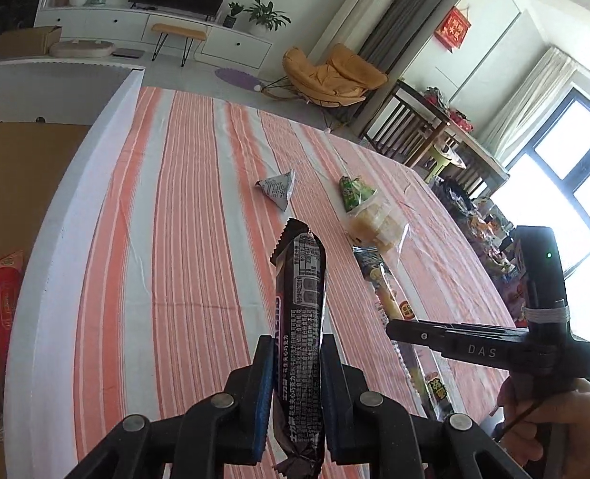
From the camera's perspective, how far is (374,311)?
359 millimetres

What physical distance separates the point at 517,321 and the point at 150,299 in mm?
1000

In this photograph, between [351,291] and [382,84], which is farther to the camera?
[382,84]

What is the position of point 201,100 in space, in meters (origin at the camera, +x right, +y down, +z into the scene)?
(-0.193, -0.296, 0.542)

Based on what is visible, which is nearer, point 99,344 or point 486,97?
point 99,344

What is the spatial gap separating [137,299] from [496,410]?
54.6 centimetres

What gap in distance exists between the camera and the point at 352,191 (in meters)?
0.52

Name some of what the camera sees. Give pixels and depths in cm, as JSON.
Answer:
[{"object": "striped tablecloth", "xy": [177, 246], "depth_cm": 28.5}]

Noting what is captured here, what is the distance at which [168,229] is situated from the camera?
0.966 feet

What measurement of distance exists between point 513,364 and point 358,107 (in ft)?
9.16

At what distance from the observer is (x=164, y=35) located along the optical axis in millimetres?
1888

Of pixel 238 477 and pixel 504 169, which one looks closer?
pixel 238 477

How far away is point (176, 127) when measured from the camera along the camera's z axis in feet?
1.42

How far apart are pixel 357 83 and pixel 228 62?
47.10 inches

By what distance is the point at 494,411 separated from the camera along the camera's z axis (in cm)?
34.0

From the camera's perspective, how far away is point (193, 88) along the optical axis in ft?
5.86

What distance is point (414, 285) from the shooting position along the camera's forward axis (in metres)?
0.45

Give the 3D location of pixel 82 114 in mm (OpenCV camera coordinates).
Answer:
(-303, -189, 311)
